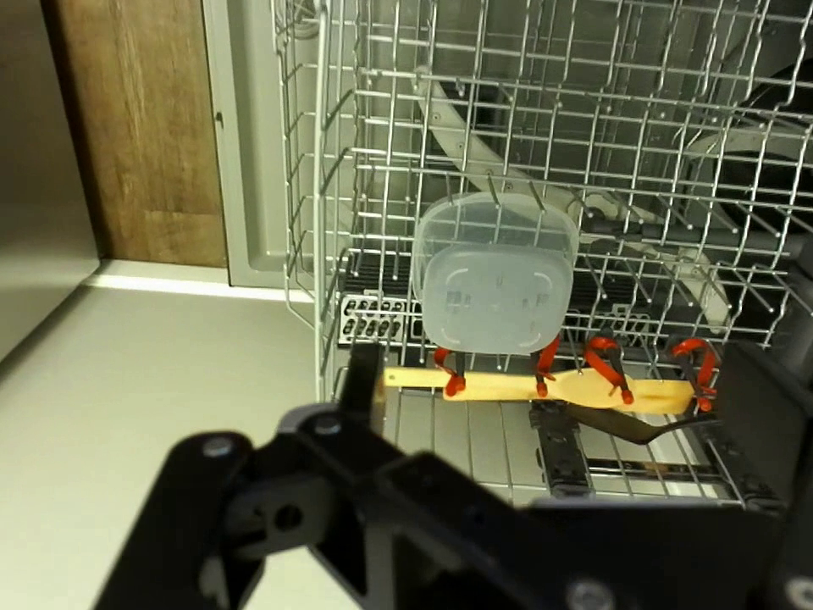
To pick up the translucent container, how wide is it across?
16.5 centimetres.
